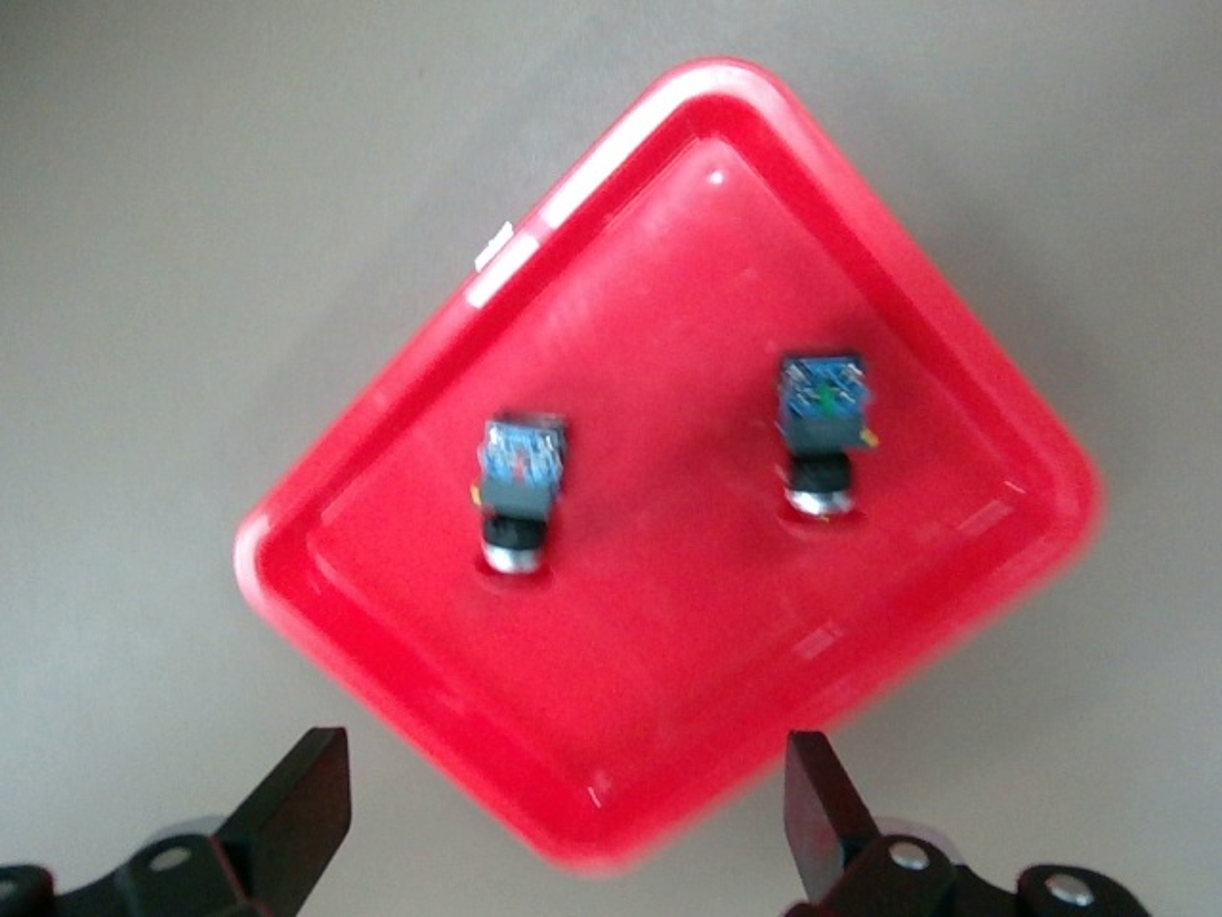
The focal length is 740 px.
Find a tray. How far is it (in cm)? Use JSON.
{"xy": [667, 688], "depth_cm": 38.6}
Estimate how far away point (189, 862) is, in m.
0.102
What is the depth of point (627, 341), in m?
0.333
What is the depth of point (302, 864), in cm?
12.8
